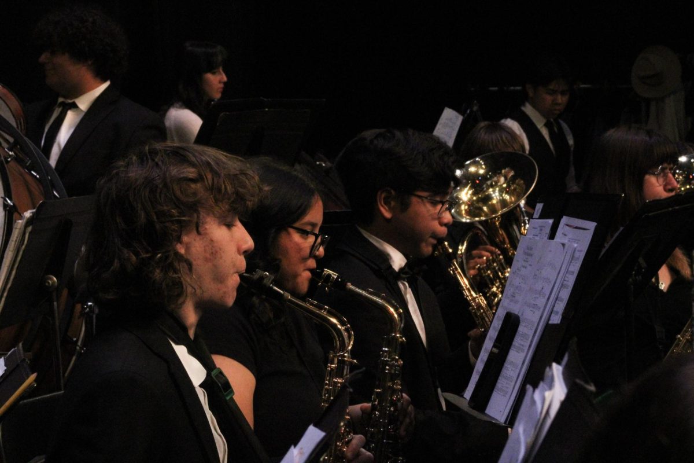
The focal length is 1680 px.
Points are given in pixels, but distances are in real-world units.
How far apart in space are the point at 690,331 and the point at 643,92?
5167mm

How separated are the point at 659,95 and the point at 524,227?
12.3 ft

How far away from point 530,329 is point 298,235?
83cm

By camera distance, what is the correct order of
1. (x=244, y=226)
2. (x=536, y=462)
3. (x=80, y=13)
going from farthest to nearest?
(x=80, y=13) → (x=244, y=226) → (x=536, y=462)

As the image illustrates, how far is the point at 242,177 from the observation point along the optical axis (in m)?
3.33

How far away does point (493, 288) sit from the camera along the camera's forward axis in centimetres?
639

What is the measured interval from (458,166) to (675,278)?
1068 millimetres

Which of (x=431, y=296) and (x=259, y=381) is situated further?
(x=431, y=296)

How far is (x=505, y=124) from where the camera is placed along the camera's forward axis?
30.1ft

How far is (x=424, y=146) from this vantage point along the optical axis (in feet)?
17.2

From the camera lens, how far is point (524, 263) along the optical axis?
3.83 meters

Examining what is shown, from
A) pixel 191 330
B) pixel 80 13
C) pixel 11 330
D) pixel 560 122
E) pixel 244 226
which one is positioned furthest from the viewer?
pixel 560 122

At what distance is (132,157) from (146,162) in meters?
0.06

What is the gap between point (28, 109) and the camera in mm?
7582

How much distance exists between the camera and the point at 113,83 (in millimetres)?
7613

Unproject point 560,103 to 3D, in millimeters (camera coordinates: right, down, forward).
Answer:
(1268, -760, 9945)

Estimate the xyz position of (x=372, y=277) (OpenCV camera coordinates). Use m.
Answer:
(0.07, 0.14, 4.92)

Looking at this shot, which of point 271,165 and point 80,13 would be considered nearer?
point 271,165

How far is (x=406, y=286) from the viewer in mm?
5246

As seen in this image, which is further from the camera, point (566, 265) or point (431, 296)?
point (431, 296)

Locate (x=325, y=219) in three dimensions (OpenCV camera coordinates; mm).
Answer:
(-66, -36, 5094)

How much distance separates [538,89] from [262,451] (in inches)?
269

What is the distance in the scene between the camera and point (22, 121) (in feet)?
19.7
